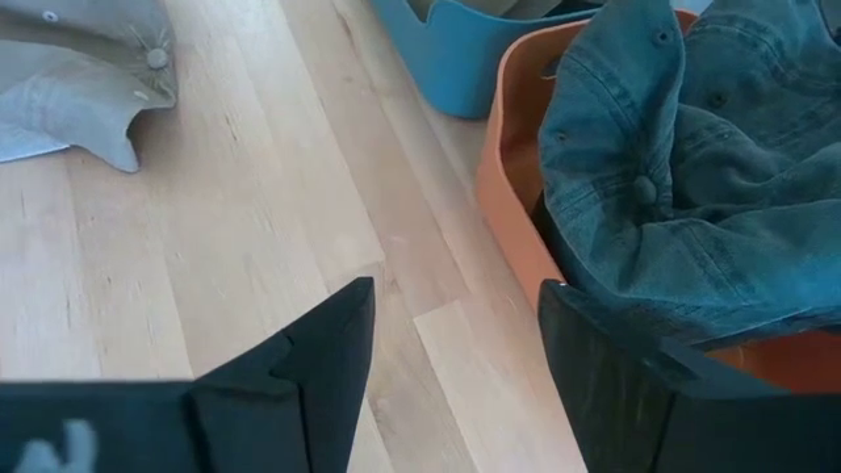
You point straight at the tan hat after moving 26 centimeters to the left and 8 centimeters up.
You point straight at the orange bin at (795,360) after moving 25 centimeters to the right and 13 centimeters down.
The axial distance from the jaws to the orange bin is 15 centimeters.
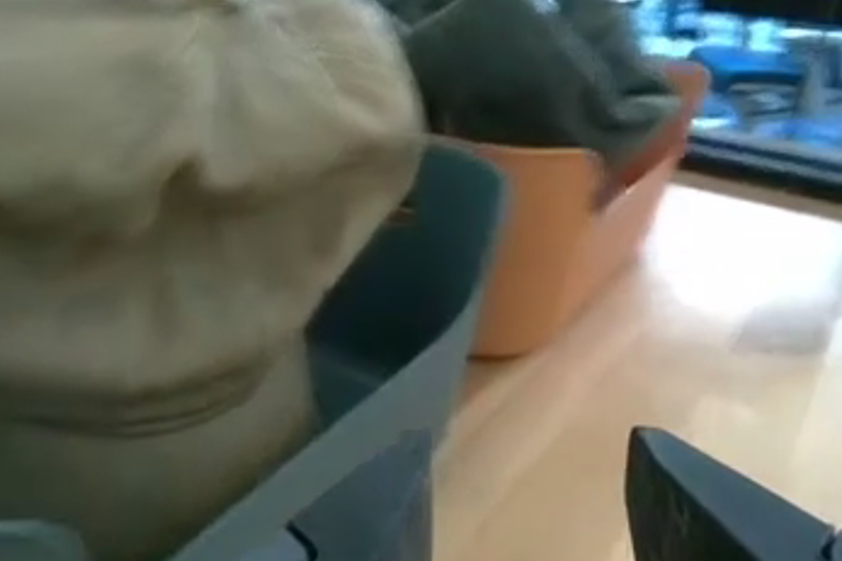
The axial distance from the jaws to the orange bin at (569,241) is 28 centimeters.
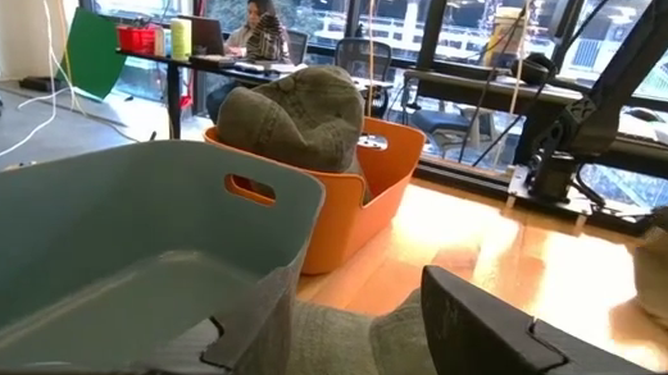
The axial distance from the jaws to the orange bin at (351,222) is 30 centimeters.
